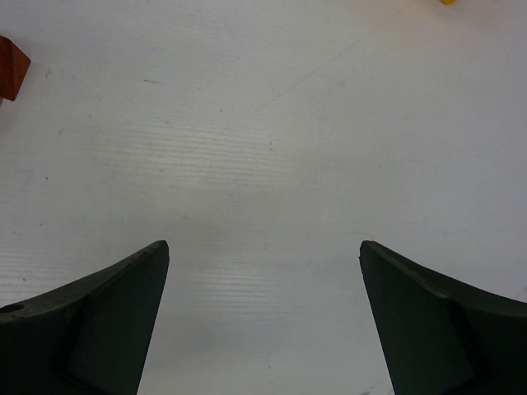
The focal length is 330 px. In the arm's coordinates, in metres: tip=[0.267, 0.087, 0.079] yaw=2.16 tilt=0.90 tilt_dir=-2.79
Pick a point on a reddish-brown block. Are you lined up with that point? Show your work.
Reddish-brown block: pixel (15, 62)
Where the gripper would land if it went straight down: (233, 225)
Error right in the picture ≈ -0.129 m
Error up in the picture ≈ 0.098 m
Picture right, in the arm's axes = (cos(yaw), sin(yaw)) = (cos(2.16), sin(2.16)) = (-0.556, 0.831)
Picture up, in the arm's axes = (-sin(yaw), cos(yaw)) = (-0.831, -0.556)
Move = error right × picture right + error up × picture up = -0.129 × (-0.556, 0.831) + 0.098 × (-0.831, -0.556) = (-0.010, -0.162) m
Target = tip + move = (0.267, 0.087) + (-0.010, -0.162) = (0.257, -0.075) m
Distance to move = √((-0.010)² + (-0.162)²) = 0.162 m
Lined up (within 0.02 m)? 0.162 ≥ 0.02, so no
